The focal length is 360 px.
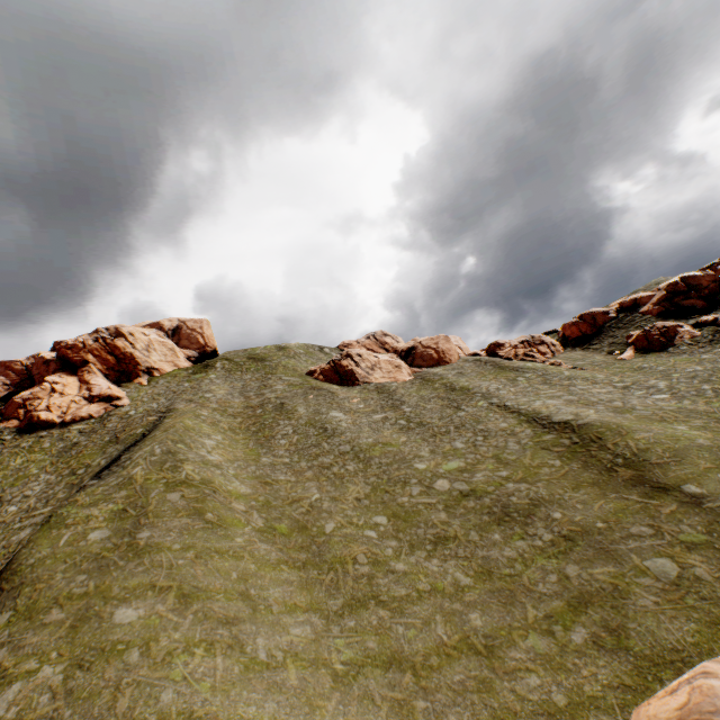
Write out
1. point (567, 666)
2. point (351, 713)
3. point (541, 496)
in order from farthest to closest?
point (541, 496), point (567, 666), point (351, 713)

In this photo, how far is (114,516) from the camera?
22.6 meters

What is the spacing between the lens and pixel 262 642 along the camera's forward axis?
49.3 ft

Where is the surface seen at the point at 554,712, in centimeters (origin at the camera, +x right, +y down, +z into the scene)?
(673, 1222, 1248)

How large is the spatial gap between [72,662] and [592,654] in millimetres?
20013

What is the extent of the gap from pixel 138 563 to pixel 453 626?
632 inches

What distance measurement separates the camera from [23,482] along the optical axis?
37281 millimetres

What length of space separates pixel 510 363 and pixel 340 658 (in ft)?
144

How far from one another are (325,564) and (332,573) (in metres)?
0.86

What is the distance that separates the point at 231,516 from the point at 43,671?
11216 mm

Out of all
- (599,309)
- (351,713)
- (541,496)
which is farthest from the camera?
(599,309)

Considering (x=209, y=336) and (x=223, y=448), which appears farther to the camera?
(x=209, y=336)

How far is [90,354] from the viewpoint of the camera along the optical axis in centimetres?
5766

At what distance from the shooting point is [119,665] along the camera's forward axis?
13.3m

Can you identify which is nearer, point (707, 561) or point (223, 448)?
point (707, 561)

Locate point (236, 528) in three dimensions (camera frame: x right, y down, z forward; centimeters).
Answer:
(-790, 1078, 2308)

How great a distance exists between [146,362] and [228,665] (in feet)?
194

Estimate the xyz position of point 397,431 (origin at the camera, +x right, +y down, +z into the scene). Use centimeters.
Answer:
(396, 750, 3781)

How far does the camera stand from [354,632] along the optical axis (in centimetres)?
1631

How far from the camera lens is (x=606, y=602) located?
52.3ft

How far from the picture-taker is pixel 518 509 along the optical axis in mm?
23031

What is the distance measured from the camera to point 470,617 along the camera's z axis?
16656 mm

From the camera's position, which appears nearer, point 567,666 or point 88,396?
point 567,666
